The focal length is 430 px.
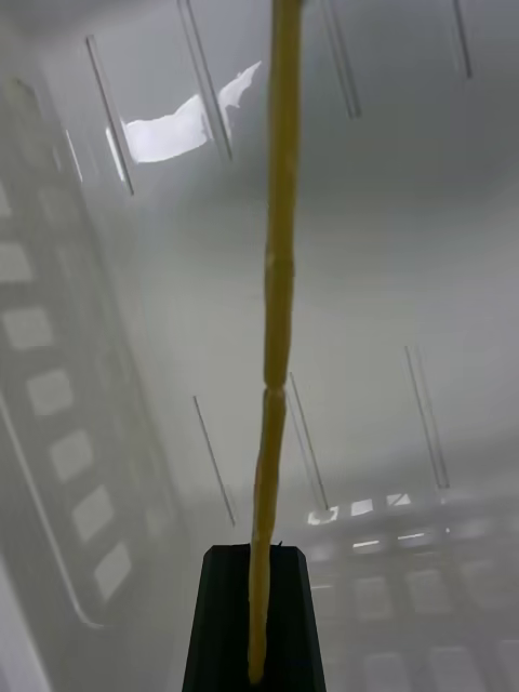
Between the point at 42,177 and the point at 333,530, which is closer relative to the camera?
the point at 42,177

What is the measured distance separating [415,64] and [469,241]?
7.9cm

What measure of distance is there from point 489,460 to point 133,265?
198mm

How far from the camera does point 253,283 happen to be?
8.11 inches

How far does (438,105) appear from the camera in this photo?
180 mm

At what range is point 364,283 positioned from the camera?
0.20m

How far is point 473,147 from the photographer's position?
18.1cm

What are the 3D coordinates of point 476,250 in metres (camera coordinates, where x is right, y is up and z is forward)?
(0.098, 0.043, 0.188)

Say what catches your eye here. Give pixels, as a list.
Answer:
- pale yellow flower stem [275,323]

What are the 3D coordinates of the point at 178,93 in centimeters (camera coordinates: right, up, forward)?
(-3.6, 11.7, 19.4)

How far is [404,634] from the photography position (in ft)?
0.57

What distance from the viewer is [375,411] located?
0.680ft

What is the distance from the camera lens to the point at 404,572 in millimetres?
203

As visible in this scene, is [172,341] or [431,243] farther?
[172,341]

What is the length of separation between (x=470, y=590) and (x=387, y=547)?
0.131 ft

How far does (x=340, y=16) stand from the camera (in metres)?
0.18

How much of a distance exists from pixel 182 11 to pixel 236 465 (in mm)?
217
